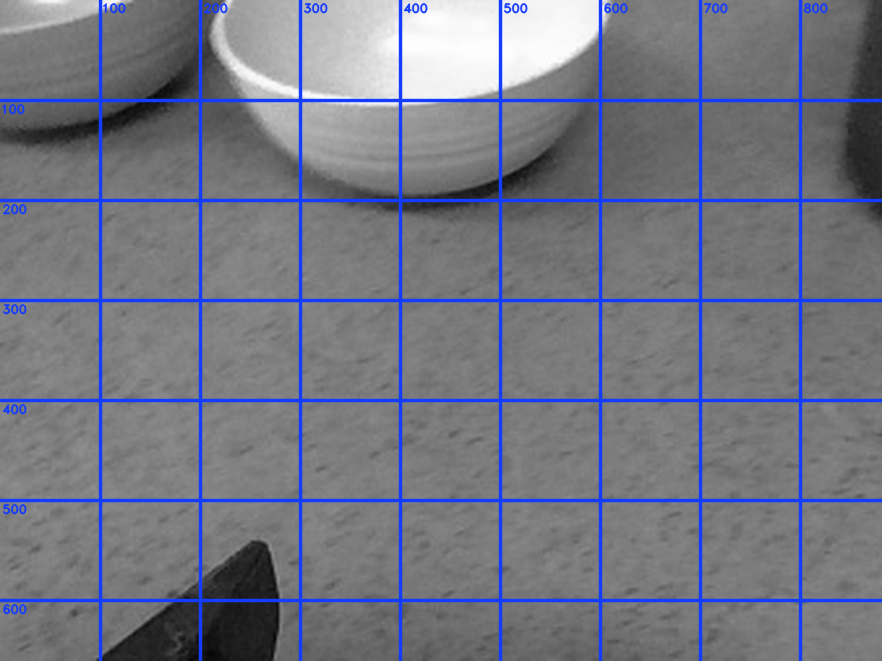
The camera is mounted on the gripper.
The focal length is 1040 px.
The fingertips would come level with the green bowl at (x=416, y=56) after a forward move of 33.3 centimetres.
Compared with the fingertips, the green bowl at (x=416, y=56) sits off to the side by 8.0 centimetres to the left.
